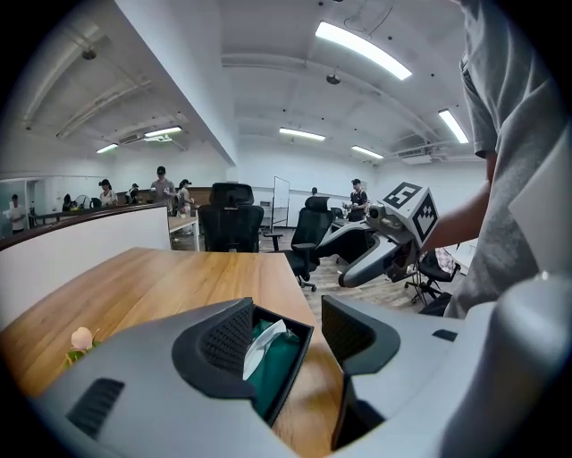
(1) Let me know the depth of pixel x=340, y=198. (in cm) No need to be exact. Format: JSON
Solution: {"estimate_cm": 481}
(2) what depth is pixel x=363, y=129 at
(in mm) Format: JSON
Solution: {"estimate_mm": 3105}
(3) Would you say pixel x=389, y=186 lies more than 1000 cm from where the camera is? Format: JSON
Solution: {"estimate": false}
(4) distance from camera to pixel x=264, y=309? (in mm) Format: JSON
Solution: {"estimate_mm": 239}
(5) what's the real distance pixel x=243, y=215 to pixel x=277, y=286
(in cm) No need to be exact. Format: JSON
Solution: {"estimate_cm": 72}
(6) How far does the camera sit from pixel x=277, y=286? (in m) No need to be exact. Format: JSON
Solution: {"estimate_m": 0.47}
